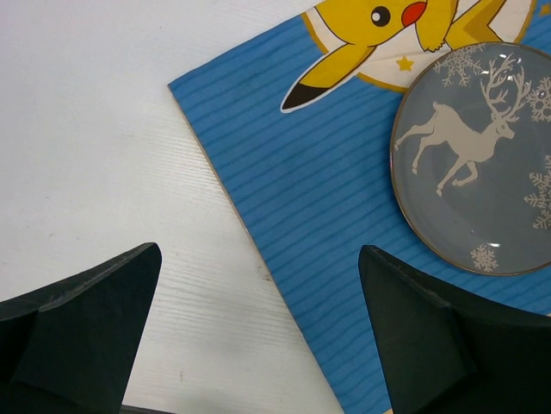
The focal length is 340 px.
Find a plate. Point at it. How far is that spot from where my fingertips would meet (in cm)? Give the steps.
Where the fingertips would meet: at (259, 251), depth: about 14.9 cm
Plate: at (471, 140), depth: about 31.4 cm
Ahead = object depth - fingertip depth = 31.4 - 14.9 = 16.5 cm
Right of the fingertips: about 19.3 cm
Down from the fingertips: about -8.5 cm
Total distance = sqrt(ahead^2 + right^2 + down^2) = sqrt(16.5^2 + 19.3^2 + (-8.5)^2) = 26.8 cm
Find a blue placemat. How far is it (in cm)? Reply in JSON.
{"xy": [303, 172], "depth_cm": 30.7}
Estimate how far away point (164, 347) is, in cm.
30.1
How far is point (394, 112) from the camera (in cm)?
31.5
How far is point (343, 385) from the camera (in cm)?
30.1
